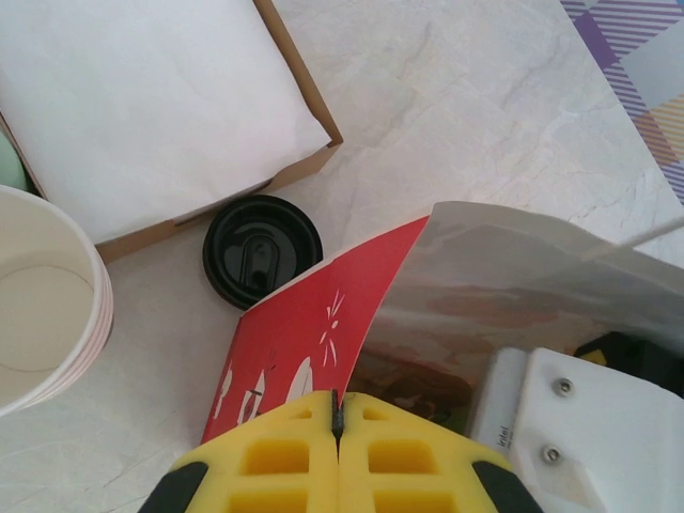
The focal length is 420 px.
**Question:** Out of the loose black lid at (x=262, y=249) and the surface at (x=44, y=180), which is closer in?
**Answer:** the surface at (x=44, y=180)

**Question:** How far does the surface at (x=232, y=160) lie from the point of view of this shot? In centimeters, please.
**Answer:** 31.2 centimeters

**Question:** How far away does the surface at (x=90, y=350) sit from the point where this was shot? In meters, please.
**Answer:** 0.174 meters

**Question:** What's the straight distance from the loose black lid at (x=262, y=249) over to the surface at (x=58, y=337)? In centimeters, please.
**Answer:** 14.4 centimeters

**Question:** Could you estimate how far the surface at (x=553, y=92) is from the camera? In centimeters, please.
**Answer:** 52.8 centimeters

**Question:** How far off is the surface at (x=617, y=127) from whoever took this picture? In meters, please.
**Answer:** 0.563 meters

